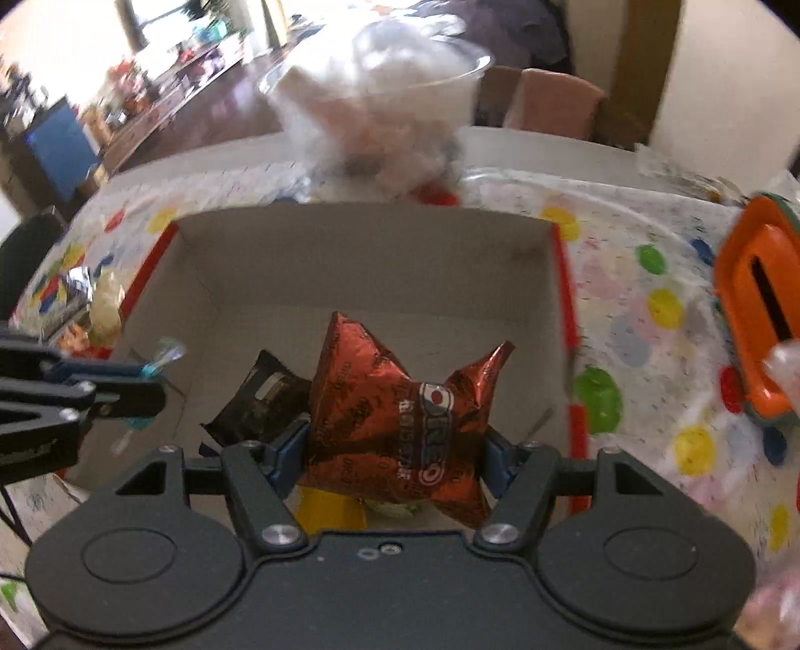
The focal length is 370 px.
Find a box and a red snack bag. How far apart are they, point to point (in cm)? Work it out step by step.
Box: pixel (443, 283), depth ≈ 27.0 cm
Red snack bag: pixel (393, 438), depth ≈ 11.7 cm
Difference in the image plane ≈ 8.2 cm
Depth difference = 27.0 - 11.7 = 15.3 cm
Distance = sqrt(difference in the image plane^2 + depth difference^2) = sqrt(8.2^2 + 15.3^2) = 17.4 cm
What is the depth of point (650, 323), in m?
0.281
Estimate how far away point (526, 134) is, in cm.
45.5
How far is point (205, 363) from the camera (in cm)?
30.0
